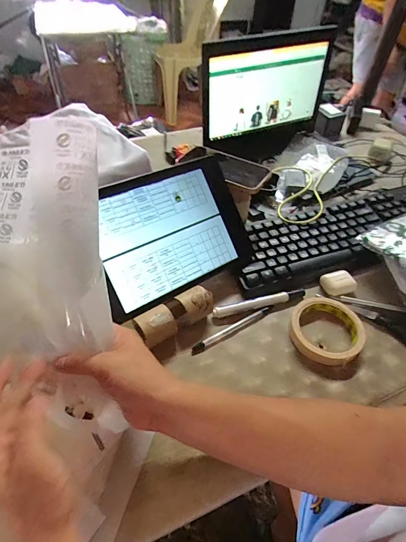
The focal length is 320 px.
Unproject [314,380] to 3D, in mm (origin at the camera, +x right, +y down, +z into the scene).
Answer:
(138, 136, 397)

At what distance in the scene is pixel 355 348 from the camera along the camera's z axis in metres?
0.404

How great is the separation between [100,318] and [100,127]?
15.37 inches

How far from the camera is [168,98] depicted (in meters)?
2.628

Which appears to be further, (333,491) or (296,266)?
(296,266)

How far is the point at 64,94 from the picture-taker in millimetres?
2425

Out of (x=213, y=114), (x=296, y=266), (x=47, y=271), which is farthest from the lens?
(x=213, y=114)

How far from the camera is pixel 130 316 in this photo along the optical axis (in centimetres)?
40.0

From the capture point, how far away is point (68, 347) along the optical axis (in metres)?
0.317

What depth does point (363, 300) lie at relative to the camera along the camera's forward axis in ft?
1.567

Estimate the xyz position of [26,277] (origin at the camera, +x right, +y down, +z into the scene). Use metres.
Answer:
(-0.177, 0.007, 0.319)

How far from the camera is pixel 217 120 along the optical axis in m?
0.685

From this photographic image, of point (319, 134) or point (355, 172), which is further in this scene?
point (319, 134)

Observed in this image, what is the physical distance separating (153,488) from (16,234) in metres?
0.299

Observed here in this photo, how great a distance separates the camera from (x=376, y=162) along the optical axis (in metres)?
0.723

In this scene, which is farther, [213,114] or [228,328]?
[213,114]

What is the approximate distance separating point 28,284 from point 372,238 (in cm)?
47.0

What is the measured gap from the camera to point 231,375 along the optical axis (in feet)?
1.294

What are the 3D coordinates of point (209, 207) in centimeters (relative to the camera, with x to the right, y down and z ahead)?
(1.0, -9.4, 47.3)

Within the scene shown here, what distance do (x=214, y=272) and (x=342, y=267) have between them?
0.207 metres

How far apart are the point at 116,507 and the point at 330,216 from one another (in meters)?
0.520

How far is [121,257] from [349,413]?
0.305 meters

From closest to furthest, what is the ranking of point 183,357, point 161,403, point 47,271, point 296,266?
point 161,403 < point 47,271 < point 183,357 < point 296,266
